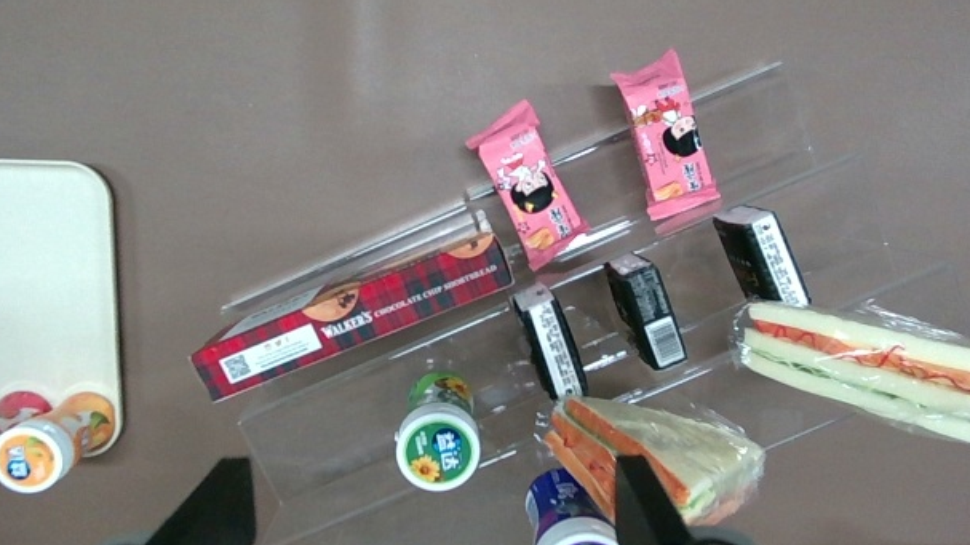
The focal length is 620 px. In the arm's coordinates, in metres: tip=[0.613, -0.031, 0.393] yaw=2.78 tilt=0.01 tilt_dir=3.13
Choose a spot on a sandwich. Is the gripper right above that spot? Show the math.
Sandwich: at (921, 381)
Where the gripper would land: (461, 275)
Offset right in the image ≈ 0.260 m
Offset up in the image ≈ -0.048 m
Image right, in the arm's axes = (cos(yaw), sin(yaw)) = (cos(2.78), sin(2.78)) = (-0.935, 0.354)
Image up, in the arm's axes = (-sin(yaw), cos(yaw)) = (-0.354, -0.935)
Move = offset right × image right + offset up × image up = 0.260 × (-0.935, 0.354) + (-0.048) × (-0.354, -0.935) = (-0.226, 0.137) m
Target = tip + move = (0.613, -0.031) + (-0.226, 0.137) = (0.387, 0.106) m
Length of the move = √((-0.226)² + 0.137²) = 0.264 m
Lined up (within 0.02 m)? 0.264 ≥ 0.02, so no
